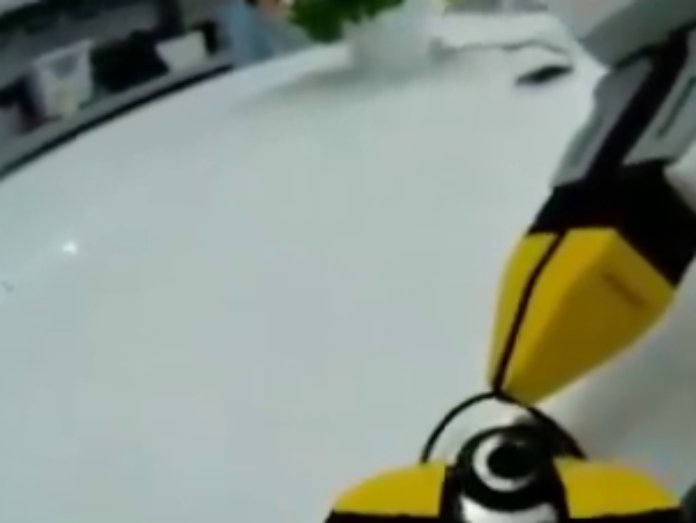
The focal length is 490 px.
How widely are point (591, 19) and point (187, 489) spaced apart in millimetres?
220

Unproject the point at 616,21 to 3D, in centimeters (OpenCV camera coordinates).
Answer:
(8.5, -8.2, 13.2)

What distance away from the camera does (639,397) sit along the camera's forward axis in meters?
0.147

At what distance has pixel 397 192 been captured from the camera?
33.8cm

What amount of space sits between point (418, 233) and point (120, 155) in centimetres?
54.0

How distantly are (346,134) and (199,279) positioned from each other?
252 mm

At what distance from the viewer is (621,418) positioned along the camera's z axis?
0.142 m

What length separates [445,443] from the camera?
0.155 m

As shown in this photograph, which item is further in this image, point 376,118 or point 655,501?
point 376,118

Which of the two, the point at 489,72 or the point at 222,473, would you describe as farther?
the point at 489,72

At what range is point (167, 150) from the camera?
23.21 inches

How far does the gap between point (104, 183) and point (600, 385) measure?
56.3 centimetres

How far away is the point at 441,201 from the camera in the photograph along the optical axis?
0.311 m

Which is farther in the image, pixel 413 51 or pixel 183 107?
pixel 183 107

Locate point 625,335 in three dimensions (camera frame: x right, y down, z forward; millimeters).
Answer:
(65, 19, 102)

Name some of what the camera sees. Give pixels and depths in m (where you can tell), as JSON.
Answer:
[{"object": "thin black rubber ring", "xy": [478, 413]}, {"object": "wheel", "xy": [505, 468], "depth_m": 0.118}]

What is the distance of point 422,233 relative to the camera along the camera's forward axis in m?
0.279

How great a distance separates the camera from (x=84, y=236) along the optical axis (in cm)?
40.4
